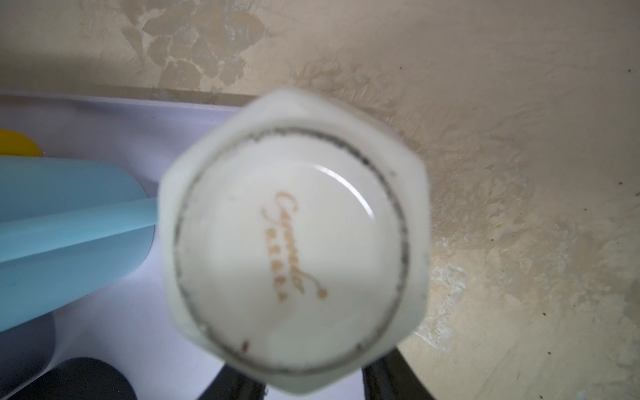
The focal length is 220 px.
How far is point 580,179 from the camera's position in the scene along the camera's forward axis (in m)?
0.151

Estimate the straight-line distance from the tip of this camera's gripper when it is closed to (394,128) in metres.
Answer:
0.123

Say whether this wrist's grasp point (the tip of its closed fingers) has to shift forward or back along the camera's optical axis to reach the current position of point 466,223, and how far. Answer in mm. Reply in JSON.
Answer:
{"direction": "forward", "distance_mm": 61}

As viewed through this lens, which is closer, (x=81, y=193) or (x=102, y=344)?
(x=81, y=193)

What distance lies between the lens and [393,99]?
0.498 ft

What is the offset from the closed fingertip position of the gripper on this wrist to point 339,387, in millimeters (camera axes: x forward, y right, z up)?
(67, 17, -78)

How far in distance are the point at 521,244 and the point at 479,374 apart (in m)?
0.092

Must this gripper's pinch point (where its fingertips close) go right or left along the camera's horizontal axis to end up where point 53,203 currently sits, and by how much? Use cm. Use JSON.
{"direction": "left", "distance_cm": 12.1}

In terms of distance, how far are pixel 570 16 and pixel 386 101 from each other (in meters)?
0.127

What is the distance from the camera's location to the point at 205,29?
0.153 m

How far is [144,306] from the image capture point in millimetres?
164

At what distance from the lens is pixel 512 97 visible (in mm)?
149

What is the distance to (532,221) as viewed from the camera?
154 mm

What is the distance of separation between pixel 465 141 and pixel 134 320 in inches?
10.41

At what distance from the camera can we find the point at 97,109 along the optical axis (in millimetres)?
153

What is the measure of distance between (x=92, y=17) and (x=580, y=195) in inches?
13.89

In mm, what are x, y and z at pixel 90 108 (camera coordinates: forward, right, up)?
(153, -155, 57)

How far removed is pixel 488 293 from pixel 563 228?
65mm

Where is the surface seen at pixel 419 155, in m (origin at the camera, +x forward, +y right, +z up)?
(0.153, 0.070, 0.027)

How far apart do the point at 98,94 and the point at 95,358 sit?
7.15 inches

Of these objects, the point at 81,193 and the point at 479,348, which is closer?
the point at 81,193

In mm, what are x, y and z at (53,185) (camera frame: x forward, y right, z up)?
(107, -126, 5)

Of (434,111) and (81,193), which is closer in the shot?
(81,193)

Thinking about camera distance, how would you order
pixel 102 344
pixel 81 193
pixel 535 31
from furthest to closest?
pixel 102 344, pixel 535 31, pixel 81 193

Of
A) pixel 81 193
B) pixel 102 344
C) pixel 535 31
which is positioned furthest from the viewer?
pixel 102 344

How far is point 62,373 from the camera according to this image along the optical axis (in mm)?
156

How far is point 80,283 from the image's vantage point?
0.117 m
